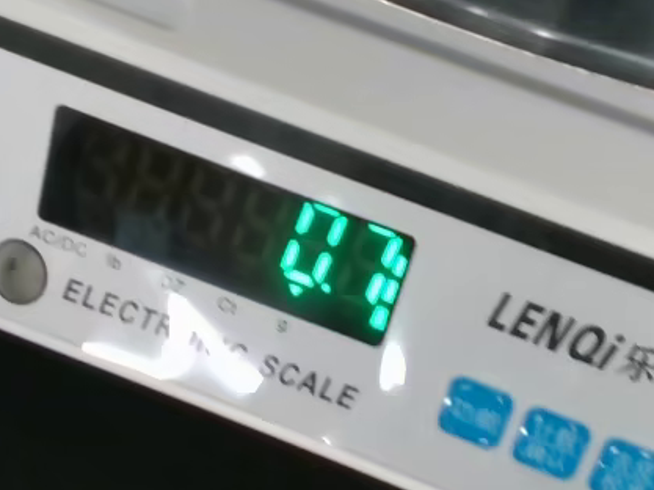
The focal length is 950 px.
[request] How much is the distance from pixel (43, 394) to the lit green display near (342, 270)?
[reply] 86 mm
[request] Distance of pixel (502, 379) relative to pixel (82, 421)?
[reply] 102 mm
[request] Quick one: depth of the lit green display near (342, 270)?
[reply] 191 mm
